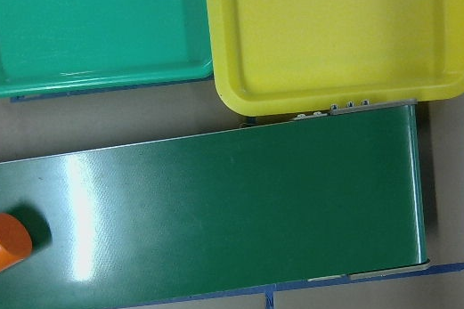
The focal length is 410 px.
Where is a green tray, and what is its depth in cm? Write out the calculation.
Pixel: (308, 199)
Edge pixels: (33, 237), (419, 183)
Apparent size = √((419 - 33)² + (237 - 183)²) = 390 px
Actual size ≈ 36.7 cm
Distance = focal length × actual size / apparent size = 410 × 36.7 / 390 = 38.6 cm
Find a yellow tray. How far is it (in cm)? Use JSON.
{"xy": [295, 52], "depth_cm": 43.2}
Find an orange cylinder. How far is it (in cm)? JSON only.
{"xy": [2, 240], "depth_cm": 36.7}
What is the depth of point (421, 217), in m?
0.393
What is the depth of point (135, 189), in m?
0.385
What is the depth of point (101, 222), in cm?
39.0
